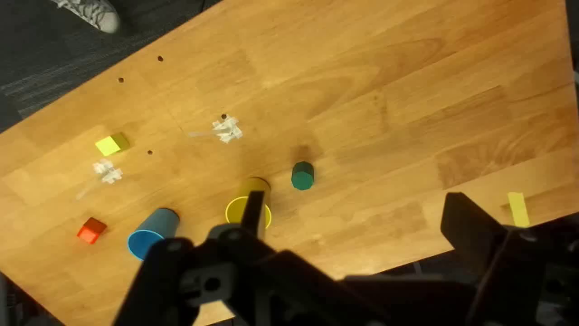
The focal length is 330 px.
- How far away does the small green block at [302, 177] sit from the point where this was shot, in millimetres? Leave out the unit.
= 563
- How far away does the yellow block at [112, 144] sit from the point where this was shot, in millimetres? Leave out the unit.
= 568
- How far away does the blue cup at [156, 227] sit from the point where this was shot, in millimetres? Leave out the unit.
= 598
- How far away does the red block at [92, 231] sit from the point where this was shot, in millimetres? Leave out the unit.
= 665
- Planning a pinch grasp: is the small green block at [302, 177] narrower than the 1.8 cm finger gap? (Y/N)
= N
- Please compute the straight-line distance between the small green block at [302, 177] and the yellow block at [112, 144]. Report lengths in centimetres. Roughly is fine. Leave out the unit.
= 33
